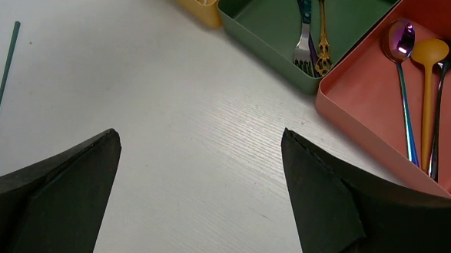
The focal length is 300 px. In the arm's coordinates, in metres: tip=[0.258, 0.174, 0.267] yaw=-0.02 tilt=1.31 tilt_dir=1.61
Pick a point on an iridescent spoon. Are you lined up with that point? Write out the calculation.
Iridescent spoon: at (398, 44)
Spot straight below the gripper: (247, 198)
Gap right in the image ≈ 0.206 m
Gap up in the image ≈ 0.186 m
Image right, in the arm's axes = (cos(yaw), sin(yaw)) = (cos(-0.02), sin(-0.02)) = (1.000, -0.020)
Image up, in the arm's axes = (-sin(yaw), cos(yaw)) = (0.020, 1.000)
Move = gap right × image right + gap up × image up = 0.206 × (1.000, -0.020) + 0.186 × (0.020, 1.000) = (0.210, 0.182) m
Target = tip + move = (0.258, 0.174) + (0.210, 0.182) = (0.468, 0.356) m
Distance to move = √(0.210² + 0.182²) = 0.278 m
Lined up (within 0.02 m)? 0.278 ≥ 0.02, so no
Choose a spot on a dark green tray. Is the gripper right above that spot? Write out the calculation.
Dark green tray: at (260, 14)
Spot straight below the gripper: (247, 198)
Gap right in the image ≈ 0.031 m
Gap up in the image ≈ 0.274 m
Image right, in the arm's axes = (cos(yaw), sin(yaw)) = (cos(-0.02), sin(-0.02)) = (1.000, -0.020)
Image up, in the arm's axes = (-sin(yaw), cos(yaw)) = (0.020, 1.000)
Move = gap right × image right + gap up × image up = 0.031 × (1.000, -0.020) + 0.274 × (0.020, 1.000) = (0.036, 0.273) m
Target = tip + move = (0.258, 0.174) + (0.036, 0.273) = (0.294, 0.447) m
Distance to move = √(0.036² + 0.273²) = 0.275 m
Lined up (within 0.02 m)? 0.275 ≥ 0.02, so no
